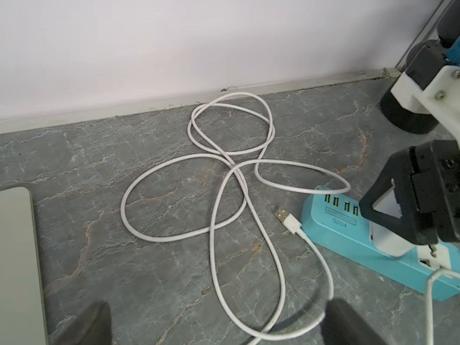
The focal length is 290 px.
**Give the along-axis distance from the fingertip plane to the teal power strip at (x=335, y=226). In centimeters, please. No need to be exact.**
17 centimeters

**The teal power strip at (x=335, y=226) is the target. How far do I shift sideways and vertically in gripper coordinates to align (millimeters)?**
128 millimeters right, then 109 millimeters down

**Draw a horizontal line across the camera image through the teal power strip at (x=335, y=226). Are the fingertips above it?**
no

